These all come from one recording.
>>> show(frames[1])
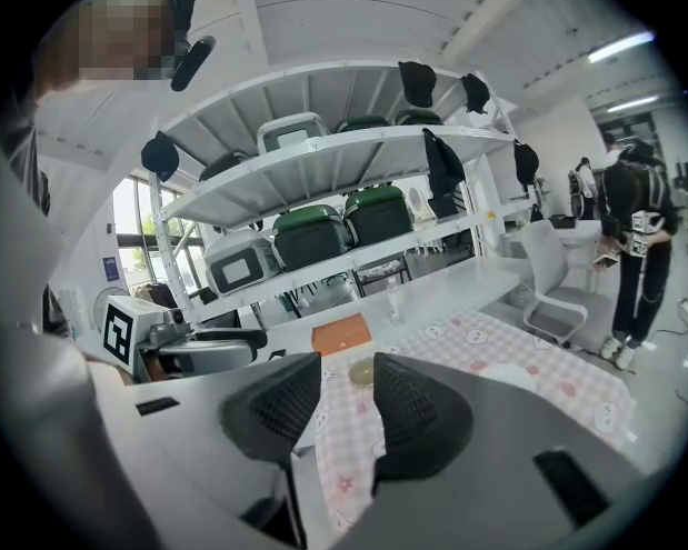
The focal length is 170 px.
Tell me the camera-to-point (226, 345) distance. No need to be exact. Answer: 137 millimetres
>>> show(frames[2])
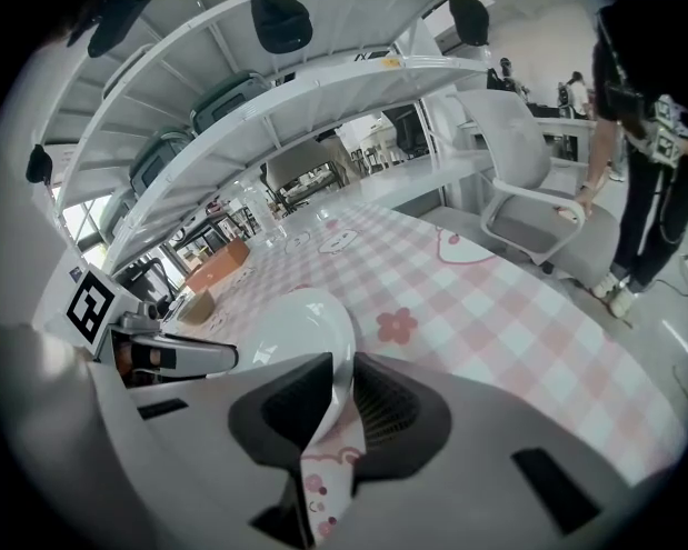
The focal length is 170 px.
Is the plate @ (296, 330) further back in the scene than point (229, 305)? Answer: no
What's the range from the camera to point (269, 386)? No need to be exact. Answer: 64 millimetres
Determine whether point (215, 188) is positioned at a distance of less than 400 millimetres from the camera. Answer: no
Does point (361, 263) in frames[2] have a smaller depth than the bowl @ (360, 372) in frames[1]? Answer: yes
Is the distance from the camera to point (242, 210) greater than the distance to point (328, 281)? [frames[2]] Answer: yes
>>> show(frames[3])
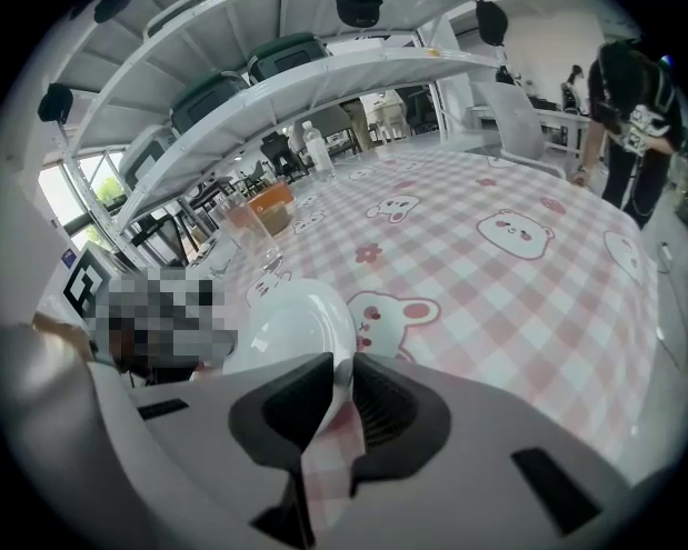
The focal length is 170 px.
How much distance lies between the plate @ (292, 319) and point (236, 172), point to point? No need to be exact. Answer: 3936 millimetres
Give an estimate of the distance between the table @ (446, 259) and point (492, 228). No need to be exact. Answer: 76 millimetres
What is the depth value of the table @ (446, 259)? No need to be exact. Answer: 149 millimetres
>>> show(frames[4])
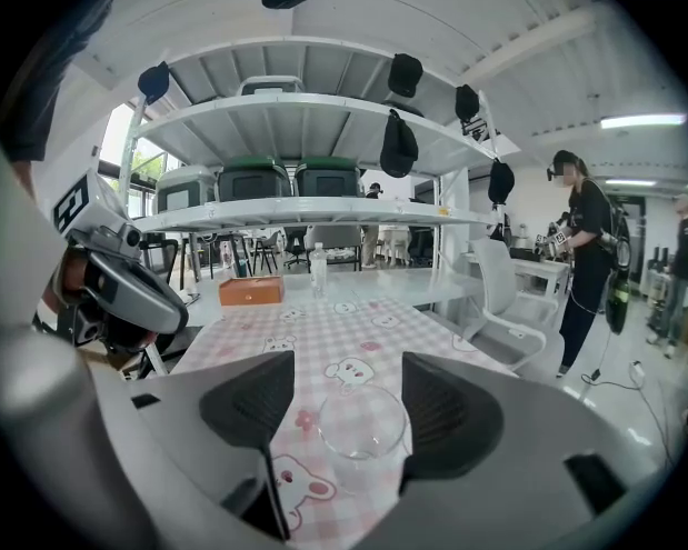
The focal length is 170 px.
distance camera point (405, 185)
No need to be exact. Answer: 3357 millimetres
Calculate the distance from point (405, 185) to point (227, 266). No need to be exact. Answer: 4584 millimetres
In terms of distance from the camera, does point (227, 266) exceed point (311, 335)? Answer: yes
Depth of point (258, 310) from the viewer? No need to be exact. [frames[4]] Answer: 561 millimetres
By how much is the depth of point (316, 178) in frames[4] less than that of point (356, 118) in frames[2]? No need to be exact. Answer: 125 millimetres
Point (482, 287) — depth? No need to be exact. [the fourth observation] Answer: 866 millimetres
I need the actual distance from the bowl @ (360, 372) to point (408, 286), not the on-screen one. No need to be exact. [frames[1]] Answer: 820 millimetres
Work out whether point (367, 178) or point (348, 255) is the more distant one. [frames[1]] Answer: point (367, 178)
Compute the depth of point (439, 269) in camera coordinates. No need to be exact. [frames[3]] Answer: 145 millimetres
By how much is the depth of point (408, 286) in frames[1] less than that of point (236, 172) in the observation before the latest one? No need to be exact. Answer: 1555 millimetres
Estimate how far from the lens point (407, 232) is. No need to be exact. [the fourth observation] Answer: 3452 millimetres
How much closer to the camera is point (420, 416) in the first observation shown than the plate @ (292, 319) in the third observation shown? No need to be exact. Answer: 95 millimetres
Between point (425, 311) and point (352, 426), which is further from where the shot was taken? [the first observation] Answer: point (425, 311)
